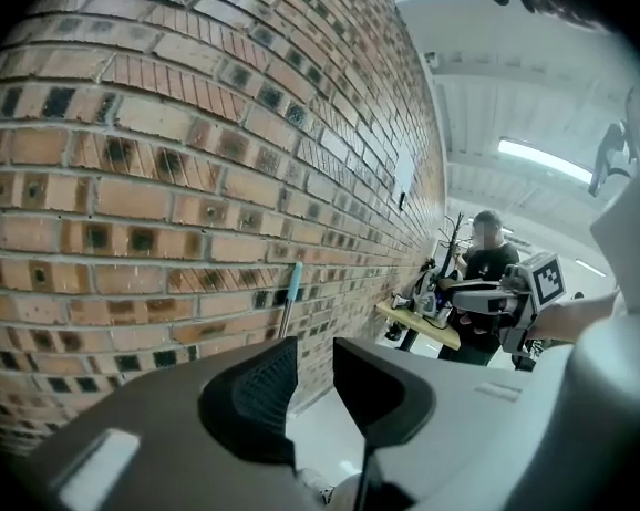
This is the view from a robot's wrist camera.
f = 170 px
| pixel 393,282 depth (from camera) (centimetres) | 132.4 |
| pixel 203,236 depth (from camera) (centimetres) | 24.5 |
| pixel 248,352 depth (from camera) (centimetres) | 7.3 |
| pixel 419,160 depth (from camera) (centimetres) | 96.4 |
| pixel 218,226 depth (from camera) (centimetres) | 26.0 |
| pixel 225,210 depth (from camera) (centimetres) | 26.1 |
